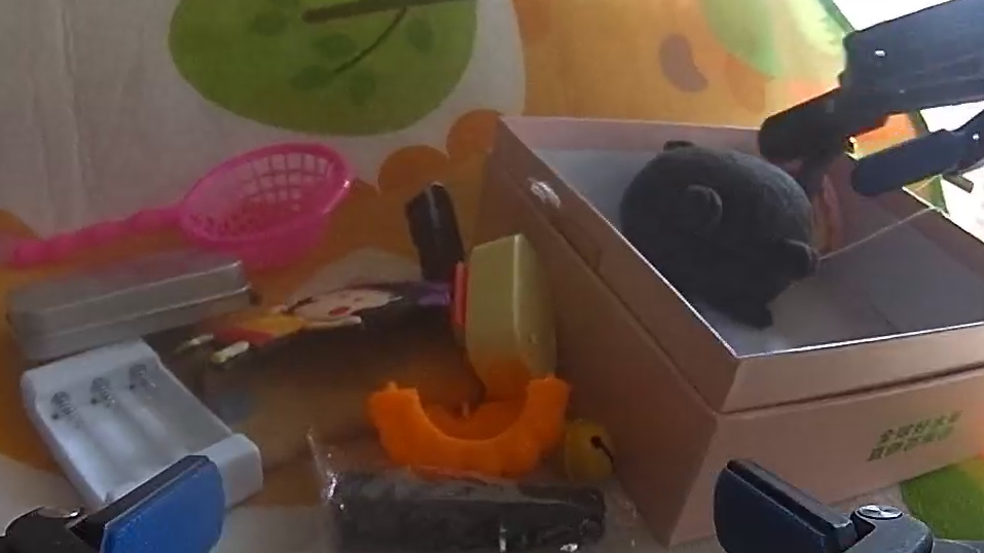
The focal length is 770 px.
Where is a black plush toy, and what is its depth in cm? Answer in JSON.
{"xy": [722, 228], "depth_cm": 30.6}
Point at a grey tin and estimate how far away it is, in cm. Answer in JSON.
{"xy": [125, 300], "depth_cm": 24.5}
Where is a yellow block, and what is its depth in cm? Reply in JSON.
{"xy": [516, 310], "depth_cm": 23.9}
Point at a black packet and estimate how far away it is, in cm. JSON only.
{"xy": [465, 516], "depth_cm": 19.6}
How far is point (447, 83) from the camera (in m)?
0.400
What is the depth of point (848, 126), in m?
0.233
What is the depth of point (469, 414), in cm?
24.3
